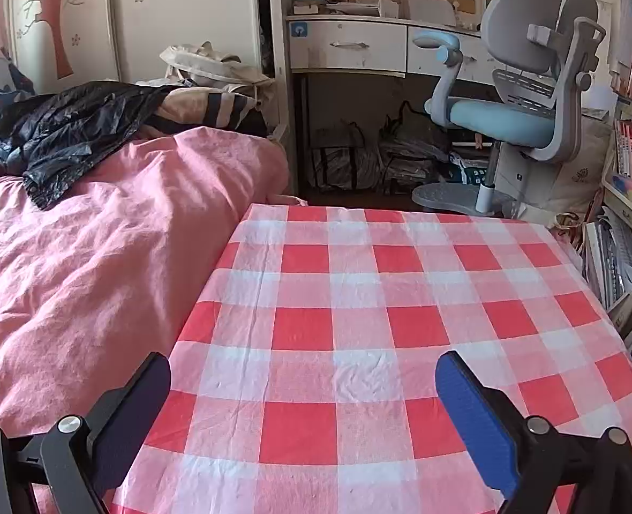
i need the depth for the white desk at pixel <352, 42>
The z-distance from the camera to the white desk at pixel <352, 42> is 96.2cm.

What distance is the grey-and-blue desk chair at pixel <512, 107> from the camera at?
The distance from the camera to the grey-and-blue desk chair at pixel <512, 107> comes out to 64.5cm.

how far away is the point at <556, 363> from the camera in this shot
The range from the camera to the point at <556, 363> is 25.9cm.

Depth check: which is nearer the camera, the red-and-white checked cloth at pixel <357, 320> or the black plastic bag at pixel <58, 135>?
Comparing the red-and-white checked cloth at pixel <357, 320> with the black plastic bag at pixel <58, 135>, the nearer to the camera is the red-and-white checked cloth.

Please identify which of the point at <230, 2> and the point at <526, 74> is nearest the camera.
From the camera's viewpoint, the closer of the point at <230, 2> and the point at <526, 74> is the point at <526, 74>.

how far the white desk at pixel <352, 42> from the red-and-white checked cloth at pixel <357, 320>
The 3D distance between the white desk at pixel <352, 42> and the red-and-white checked cloth at pixel <357, 320> comes to 102.9cm.

How far from the camera would you say the point at <418, 161> is?
Measured from the camera, the point at <418, 161> is 145.6cm away.

What's the front-to-back distance from the point at <271, 485> to the point at <352, 400>, relative to the camera?
The range offset of the point at <352, 400> beyond the point at <271, 485> is 6.1cm.

